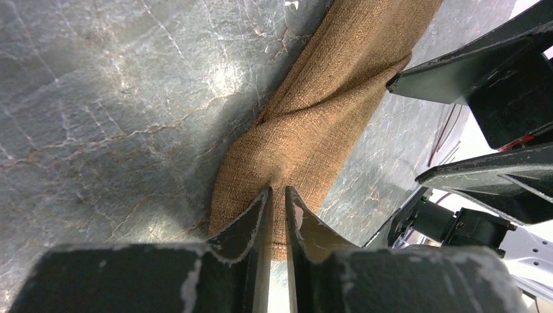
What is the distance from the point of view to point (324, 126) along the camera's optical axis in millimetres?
160

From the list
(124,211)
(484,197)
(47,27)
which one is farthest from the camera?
(484,197)

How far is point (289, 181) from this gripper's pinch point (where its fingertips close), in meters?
0.018

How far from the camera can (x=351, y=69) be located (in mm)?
154

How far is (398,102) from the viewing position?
0.272m

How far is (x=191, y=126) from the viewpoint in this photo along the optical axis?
0.367 ft

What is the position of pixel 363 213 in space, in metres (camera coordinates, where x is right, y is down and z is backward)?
(0.096, 0.065, -0.326)

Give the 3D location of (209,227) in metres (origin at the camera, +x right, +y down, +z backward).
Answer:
(-0.035, 0.035, -0.139)

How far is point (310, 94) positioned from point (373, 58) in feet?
0.202

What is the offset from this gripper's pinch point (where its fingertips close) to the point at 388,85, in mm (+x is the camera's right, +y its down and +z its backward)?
(70, -64, -28)

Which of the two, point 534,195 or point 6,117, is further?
point 534,195

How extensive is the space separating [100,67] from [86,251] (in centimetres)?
6.8

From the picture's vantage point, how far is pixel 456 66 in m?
0.167

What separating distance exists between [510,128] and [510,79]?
0.032 metres

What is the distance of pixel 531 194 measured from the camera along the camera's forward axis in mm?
161

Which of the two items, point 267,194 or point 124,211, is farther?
point 267,194

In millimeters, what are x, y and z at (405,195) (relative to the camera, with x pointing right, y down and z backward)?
(204, 62, -461)

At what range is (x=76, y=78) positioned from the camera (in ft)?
0.256

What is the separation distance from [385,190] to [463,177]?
227 millimetres

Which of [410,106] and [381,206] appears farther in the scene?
[381,206]

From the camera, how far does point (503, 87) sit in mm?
184

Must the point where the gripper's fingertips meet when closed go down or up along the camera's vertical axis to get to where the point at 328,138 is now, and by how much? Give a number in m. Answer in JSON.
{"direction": "up", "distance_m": 0.030}

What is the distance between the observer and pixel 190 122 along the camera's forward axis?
0.111 m

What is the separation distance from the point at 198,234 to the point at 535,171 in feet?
0.544

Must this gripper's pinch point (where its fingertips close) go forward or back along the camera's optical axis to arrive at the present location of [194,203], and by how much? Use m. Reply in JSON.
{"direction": "back", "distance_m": 0.021}

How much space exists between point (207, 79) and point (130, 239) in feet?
0.230

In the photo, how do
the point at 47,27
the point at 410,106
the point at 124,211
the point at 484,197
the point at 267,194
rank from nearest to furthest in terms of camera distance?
the point at 47,27
the point at 124,211
the point at 267,194
the point at 484,197
the point at 410,106
